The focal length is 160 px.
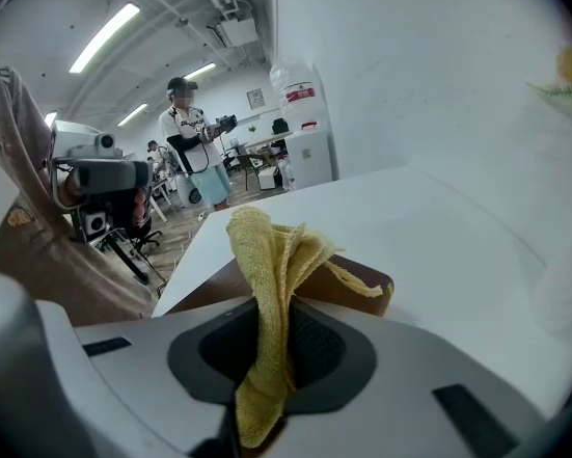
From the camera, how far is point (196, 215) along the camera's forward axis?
2.614 m

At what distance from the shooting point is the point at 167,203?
3708 mm

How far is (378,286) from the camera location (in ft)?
0.410

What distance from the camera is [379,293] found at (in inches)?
5.20

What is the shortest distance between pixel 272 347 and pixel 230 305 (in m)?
0.037

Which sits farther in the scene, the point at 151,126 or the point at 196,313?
the point at 151,126

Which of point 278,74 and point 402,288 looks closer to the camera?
point 402,288

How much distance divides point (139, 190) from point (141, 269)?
2.575 metres

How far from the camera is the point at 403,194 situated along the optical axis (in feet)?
0.938

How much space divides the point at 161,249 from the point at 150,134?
427.1 cm

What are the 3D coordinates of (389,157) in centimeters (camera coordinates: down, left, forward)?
(-23.8, -35.8, 45.3)

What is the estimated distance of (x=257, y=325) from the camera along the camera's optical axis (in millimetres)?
89

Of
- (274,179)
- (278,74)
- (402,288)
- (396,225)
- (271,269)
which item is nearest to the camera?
(271,269)

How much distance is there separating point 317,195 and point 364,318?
327mm

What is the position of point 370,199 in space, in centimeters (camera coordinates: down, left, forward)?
(-5.8, -17.5, 30.3)

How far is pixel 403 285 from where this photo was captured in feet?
0.521

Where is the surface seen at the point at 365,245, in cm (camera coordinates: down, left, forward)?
(2.6, -11.9, 22.1)

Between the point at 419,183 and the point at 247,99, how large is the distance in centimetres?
525.1

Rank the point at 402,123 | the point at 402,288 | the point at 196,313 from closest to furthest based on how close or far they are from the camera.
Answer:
the point at 196,313
the point at 402,288
the point at 402,123

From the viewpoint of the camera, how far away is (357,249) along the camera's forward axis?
219 millimetres

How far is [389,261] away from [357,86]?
663 mm

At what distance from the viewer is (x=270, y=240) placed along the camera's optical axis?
0.349 ft

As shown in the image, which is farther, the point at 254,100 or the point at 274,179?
the point at 254,100
